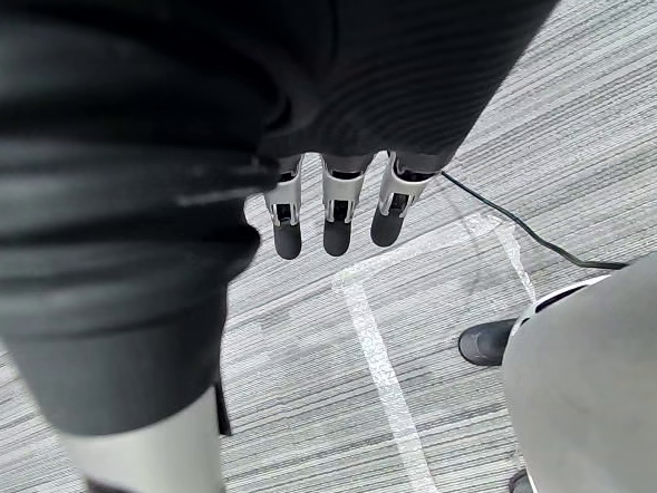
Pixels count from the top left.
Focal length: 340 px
Tell me if the point at (416, 433) is beyond 0.3 meters from the camera. (yes/no) Yes
Based on this photo, what's the distance between the point at (234, 367) and the point at (71, 477)? Reply in plain English. About 0.586 meters.
What's the camera's distance to the point at (234, 367)? Reply in plain English. Around 0.652 meters.
What depth does the camera see the point at (649, 446) at? Reply in plain English. Around 0.125 meters.
